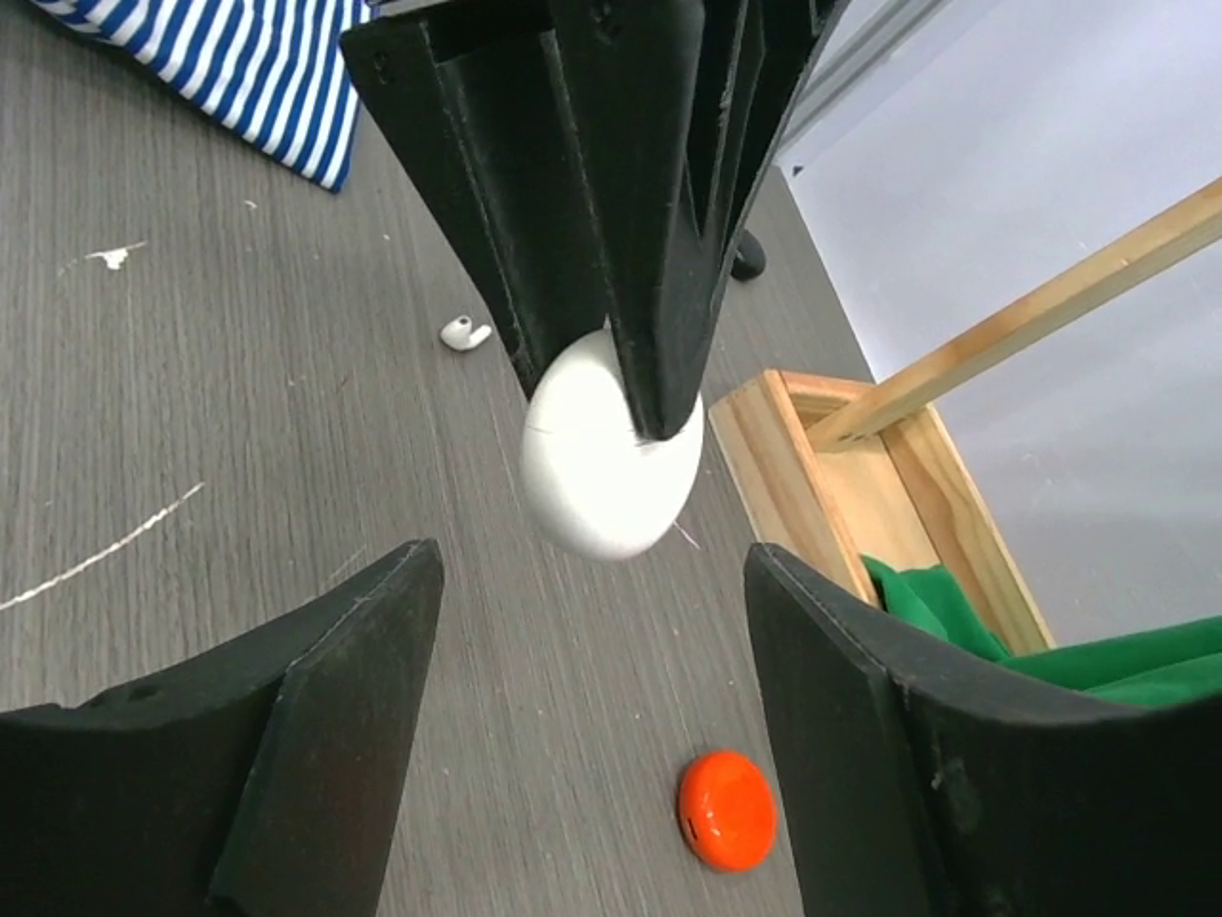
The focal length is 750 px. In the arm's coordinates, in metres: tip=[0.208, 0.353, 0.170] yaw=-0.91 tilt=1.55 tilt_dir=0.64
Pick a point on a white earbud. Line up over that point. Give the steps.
White earbud: at (461, 335)
Spot straight below the gripper: (589, 556)
Error right in the picture ≈ 0.025 m, after correcting for the viewing angle (in raw pixels, the point is left of the landing spot)
Error up in the picture ≈ 0.195 m
Picture right, in the arm's axes = (cos(yaw), sin(yaw)) = (cos(-0.91), sin(-0.91)) = (0.614, -0.790)
Picture up, in the arm's axes = (-sin(yaw), cos(yaw)) = (0.790, 0.614)
Move = error right * picture right + error up * picture up = 0.025 * (0.614, -0.790) + 0.195 * (0.790, 0.614) = (0.169, 0.100) m
Target = tip + move = (0.208, 0.353) + (0.169, 0.100) = (0.377, 0.453) m
Distance to move = sqrt(0.169^2 + 0.100^2) = 0.196 m
Lined up already (within 0.02 m)? 0.196 >= 0.02, so no
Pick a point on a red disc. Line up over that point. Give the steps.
Red disc: at (728, 807)
Spot straight below the gripper: (589, 556)
Error right in the picture ≈ 0.183 m
Error up in the picture ≈ 0.005 m, after correcting for the viewing angle (in raw pixels, the point is below the landing spot)
Picture right, in the arm's axes = (cos(yaw), sin(yaw)) = (cos(-0.91), sin(-0.91)) = (0.614, -0.790)
Picture up, in the arm's axes = (-sin(yaw), cos(yaw)) = (0.790, 0.614)
Move = error right * picture right + error up * picture up = 0.183 * (0.614, -0.790) + 0.005 * (0.790, 0.614) = (0.116, -0.142) m
Target = tip + move = (0.208, 0.353) + (0.116, -0.142) = (0.324, 0.211) m
Distance to move = sqrt(0.116^2 + (-0.142)^2) = 0.183 m
Lined up already (within 0.02 m)? 0.183 >= 0.02, so no
